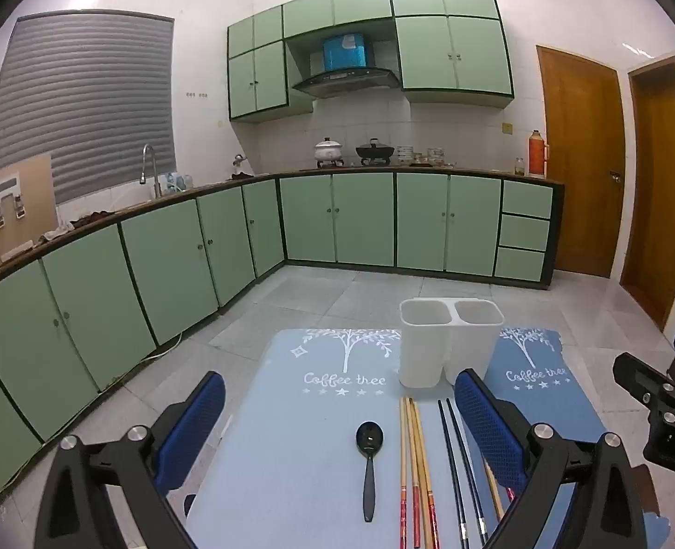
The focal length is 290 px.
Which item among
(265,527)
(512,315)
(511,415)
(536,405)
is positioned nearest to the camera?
(511,415)

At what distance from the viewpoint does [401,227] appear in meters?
1.96

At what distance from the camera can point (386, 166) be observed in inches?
78.71

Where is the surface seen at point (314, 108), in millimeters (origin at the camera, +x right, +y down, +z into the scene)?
(-214, -1565, 2349)

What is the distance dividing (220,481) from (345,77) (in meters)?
2.27

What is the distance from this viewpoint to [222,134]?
2.19m

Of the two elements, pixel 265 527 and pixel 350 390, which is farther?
pixel 350 390

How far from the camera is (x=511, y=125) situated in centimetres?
177.7

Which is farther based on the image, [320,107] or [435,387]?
[320,107]

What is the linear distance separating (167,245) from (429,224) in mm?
1637

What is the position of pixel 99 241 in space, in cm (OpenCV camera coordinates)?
(-105.8, -16.6, 92.7)

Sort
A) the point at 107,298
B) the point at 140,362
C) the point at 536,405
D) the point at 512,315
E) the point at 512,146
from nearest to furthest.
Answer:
the point at 536,405, the point at 107,298, the point at 140,362, the point at 512,315, the point at 512,146

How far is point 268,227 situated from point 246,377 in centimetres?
129.2

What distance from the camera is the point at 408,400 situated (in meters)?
0.38

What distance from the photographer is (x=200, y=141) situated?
6.484 ft

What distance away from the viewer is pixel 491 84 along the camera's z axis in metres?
1.39

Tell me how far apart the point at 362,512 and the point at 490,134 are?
2497 millimetres

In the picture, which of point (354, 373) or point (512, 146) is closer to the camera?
point (354, 373)

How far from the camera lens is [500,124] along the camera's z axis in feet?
5.95

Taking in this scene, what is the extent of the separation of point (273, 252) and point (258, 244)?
0.21 m

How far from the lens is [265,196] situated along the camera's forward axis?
2082mm

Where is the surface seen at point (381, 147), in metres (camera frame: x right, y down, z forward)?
(0.328, -0.955, 1.977)

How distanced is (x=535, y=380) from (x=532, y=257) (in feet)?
5.43
